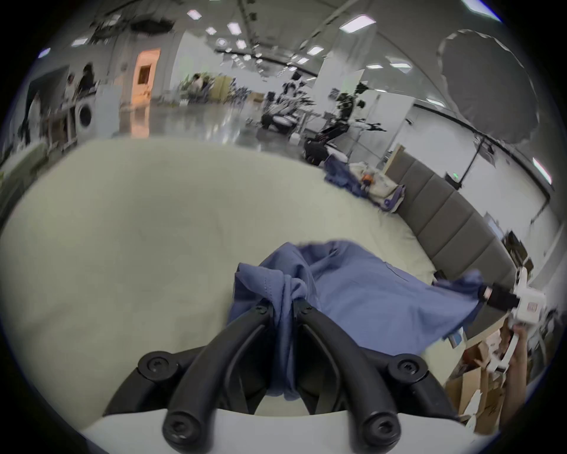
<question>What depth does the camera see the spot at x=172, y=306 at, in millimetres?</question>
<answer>175 millimetres</answer>
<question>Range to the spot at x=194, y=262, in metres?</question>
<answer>0.232 metres</answer>
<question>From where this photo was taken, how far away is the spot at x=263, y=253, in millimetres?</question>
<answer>298 millimetres</answer>
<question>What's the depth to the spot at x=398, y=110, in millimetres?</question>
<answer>2025 millimetres</answer>
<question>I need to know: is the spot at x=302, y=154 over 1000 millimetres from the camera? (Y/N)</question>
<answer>Y</answer>
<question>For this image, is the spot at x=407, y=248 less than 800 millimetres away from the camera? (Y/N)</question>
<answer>Y</answer>
